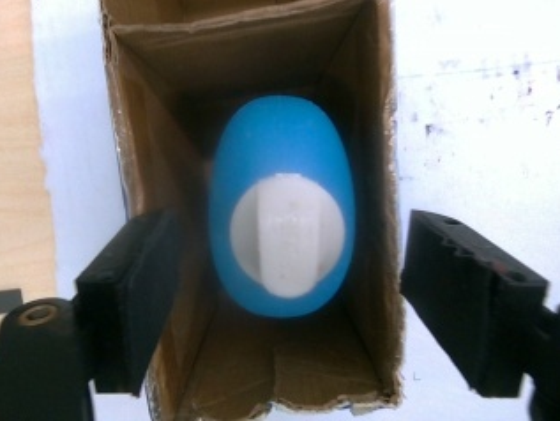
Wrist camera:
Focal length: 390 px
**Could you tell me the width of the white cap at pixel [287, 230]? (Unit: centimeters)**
It's about 3.2 cm across.

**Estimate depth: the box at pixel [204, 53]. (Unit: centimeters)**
16.8 cm, roughly.

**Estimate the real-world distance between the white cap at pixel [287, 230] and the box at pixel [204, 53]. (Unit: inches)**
Roughly 4.1 in in a straight line.

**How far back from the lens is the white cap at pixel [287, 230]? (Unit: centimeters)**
I'd estimate 10.2 cm.

